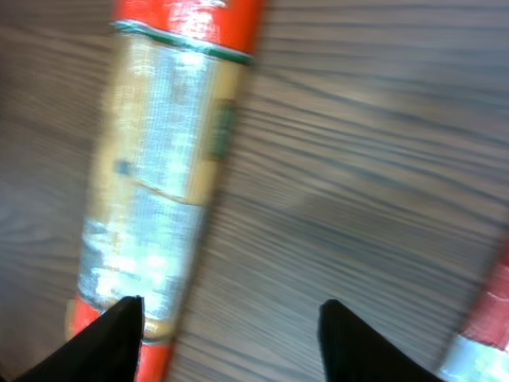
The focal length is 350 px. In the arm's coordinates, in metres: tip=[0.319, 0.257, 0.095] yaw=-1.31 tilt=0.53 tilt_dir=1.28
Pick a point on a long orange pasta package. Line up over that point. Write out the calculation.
Long orange pasta package: pixel (186, 38)
Spot straight below the gripper: (318, 227)
Error right in the picture ~ -0.059 m
Error up in the picture ~ 0.096 m
Picture right, in the arm's axes = (cos(yaw), sin(yaw)) = (cos(-1.31), sin(-1.31)) = (0.258, -0.966)
Picture up, in the arm's axes = (-sin(yaw), cos(yaw)) = (0.966, 0.258)
Move = error right * picture right + error up * picture up = -0.059 * (0.258, -0.966) + 0.096 * (0.966, 0.258) = (0.078, 0.082) m
Target = tip + move = (0.319, 0.257) + (0.078, 0.082) = (0.397, 0.339) m
Distance to move = sqrt(0.078**2 + 0.082**2) = 0.113 m
Lined up before moving (within 0.02 m)? 0.113 >= 0.02, so no
